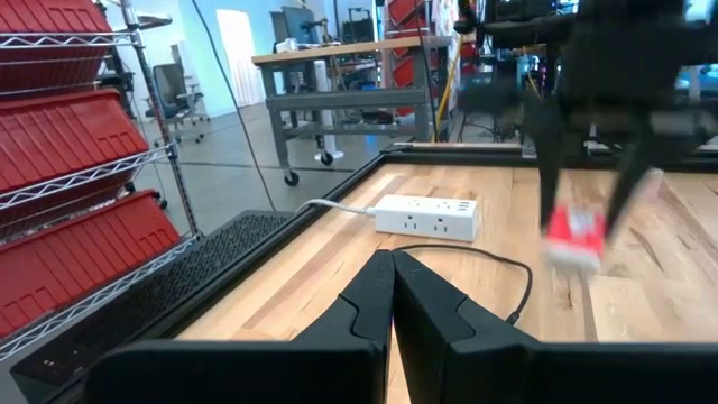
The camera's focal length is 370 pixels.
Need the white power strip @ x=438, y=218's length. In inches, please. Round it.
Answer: About 5 inches, I think.
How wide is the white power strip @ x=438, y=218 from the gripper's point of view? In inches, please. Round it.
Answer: roughly 2 inches
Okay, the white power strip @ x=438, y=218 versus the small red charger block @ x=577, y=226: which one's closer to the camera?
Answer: The small red charger block is nearer the lens.
